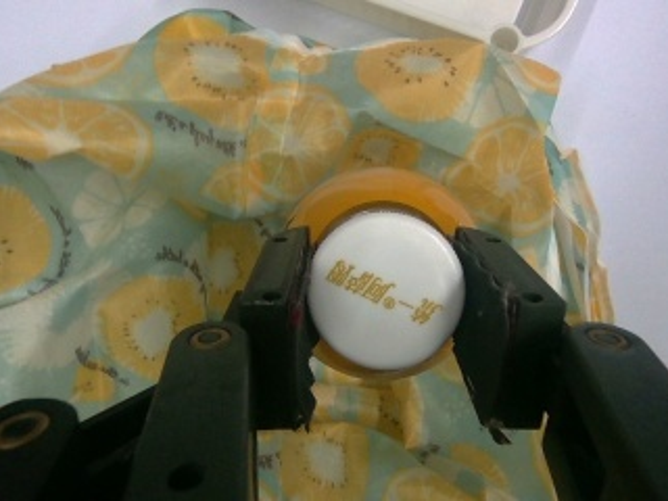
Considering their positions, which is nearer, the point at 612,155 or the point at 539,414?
the point at 539,414

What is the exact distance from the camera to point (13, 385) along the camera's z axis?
0.530ft

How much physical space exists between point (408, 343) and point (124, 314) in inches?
5.40

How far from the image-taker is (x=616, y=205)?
24.0 cm

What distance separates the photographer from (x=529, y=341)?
7.4 centimetres

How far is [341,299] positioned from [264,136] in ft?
0.348

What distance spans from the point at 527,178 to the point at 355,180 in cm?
9.5

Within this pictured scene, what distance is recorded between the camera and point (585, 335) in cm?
7.1

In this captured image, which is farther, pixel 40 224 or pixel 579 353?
pixel 40 224

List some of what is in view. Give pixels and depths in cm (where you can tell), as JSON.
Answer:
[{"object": "small orange bottle", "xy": [385, 205]}, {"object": "crumpled pale-green bag", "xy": [76, 224], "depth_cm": 18.3}, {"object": "round white cap", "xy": [385, 295], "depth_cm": 9.1}]

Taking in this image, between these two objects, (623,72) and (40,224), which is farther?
(623,72)

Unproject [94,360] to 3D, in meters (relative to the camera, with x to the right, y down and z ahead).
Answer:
(-0.101, 0.046, 0.192)

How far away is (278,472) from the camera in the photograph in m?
0.195

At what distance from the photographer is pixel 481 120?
18.0cm

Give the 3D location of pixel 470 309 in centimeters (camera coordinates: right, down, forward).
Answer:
(2.7, 1.2, 9.0)

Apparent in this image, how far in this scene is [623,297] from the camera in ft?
0.791

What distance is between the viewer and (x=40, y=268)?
6.76 inches

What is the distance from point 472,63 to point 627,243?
143 millimetres
